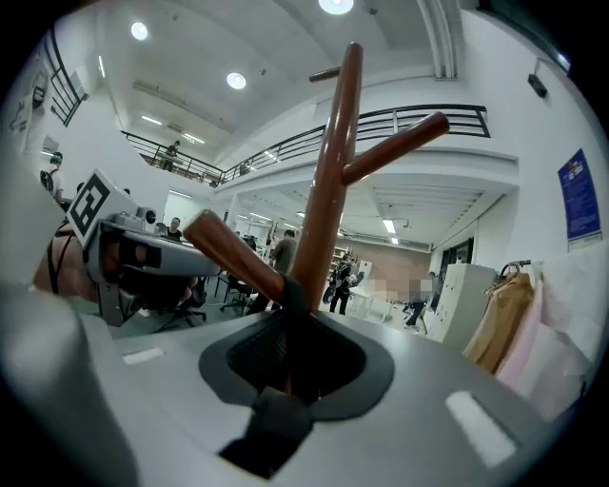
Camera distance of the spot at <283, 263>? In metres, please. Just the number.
2.05
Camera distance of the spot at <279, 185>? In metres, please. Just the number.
2.66
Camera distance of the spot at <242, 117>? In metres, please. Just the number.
4.28
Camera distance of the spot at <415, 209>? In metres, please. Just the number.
2.60
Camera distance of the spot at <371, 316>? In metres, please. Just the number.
3.74
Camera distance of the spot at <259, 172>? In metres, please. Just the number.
3.08
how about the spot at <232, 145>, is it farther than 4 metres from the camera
yes
